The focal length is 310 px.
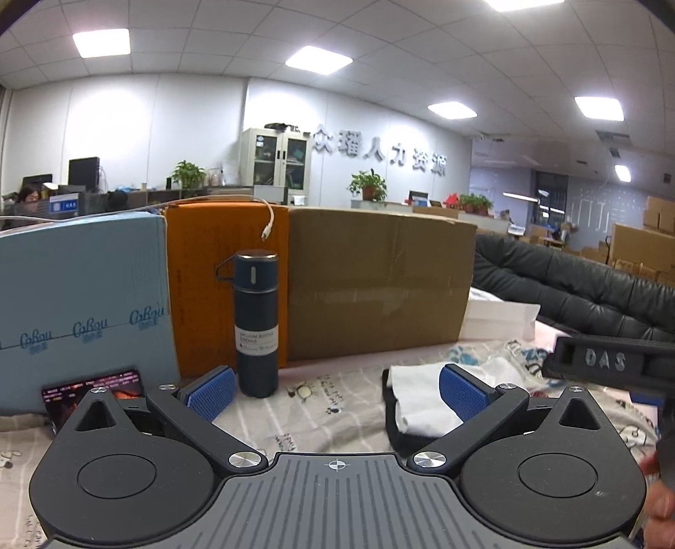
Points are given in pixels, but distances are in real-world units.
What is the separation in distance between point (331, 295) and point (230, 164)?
3.721 m

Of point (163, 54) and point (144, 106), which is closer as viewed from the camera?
point (163, 54)

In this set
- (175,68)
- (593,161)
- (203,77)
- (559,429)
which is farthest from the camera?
(593,161)

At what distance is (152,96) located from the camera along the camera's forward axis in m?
2.863

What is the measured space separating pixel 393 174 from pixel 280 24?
324.8 centimetres

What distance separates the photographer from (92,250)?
30.8cm

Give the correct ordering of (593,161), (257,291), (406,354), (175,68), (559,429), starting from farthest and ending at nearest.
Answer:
1. (593,161)
2. (175,68)
3. (406,354)
4. (257,291)
5. (559,429)

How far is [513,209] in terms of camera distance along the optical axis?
641.6 cm

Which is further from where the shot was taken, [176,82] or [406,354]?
[176,82]

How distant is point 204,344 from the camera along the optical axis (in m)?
0.494

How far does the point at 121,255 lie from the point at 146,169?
3734 mm

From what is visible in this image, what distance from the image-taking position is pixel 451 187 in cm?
575.3

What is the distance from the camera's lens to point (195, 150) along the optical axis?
337.5 centimetres

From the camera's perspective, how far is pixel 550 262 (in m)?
1.571

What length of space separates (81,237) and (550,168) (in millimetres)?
8212

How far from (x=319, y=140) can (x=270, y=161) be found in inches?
39.27

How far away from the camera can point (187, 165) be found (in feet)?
10.490

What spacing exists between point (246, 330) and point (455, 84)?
406.9 cm

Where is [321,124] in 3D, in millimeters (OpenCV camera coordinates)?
(-249, -2385, 4098)

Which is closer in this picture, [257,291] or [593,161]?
[257,291]

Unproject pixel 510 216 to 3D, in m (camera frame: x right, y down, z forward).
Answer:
(3.998, -1.715, 6.429)

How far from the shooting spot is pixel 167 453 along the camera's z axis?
0.057 m

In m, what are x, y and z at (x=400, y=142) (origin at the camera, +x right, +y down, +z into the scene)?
(1.063, -2.512, 4.888)
